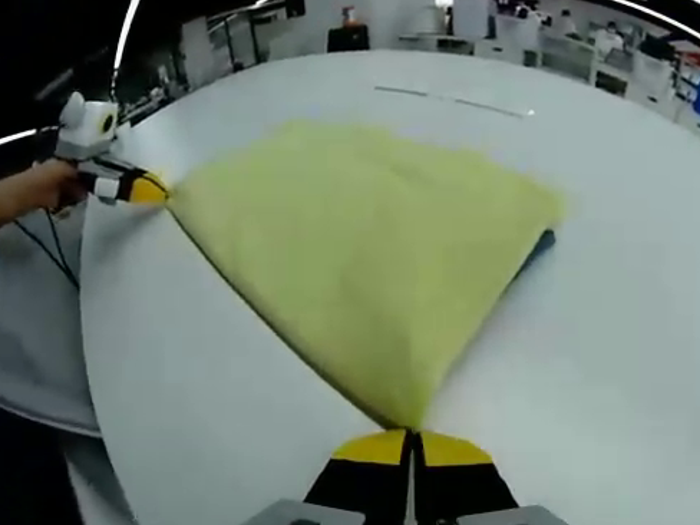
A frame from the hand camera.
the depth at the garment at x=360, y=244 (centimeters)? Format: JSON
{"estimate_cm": 18.6}
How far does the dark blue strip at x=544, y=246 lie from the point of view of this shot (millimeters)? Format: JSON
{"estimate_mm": 177}
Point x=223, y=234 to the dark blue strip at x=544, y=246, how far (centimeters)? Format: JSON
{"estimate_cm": 24.7}
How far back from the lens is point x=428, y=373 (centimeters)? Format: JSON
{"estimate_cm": 12.3}
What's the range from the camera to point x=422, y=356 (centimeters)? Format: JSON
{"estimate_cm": 12.8}
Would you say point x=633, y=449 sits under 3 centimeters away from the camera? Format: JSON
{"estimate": false}
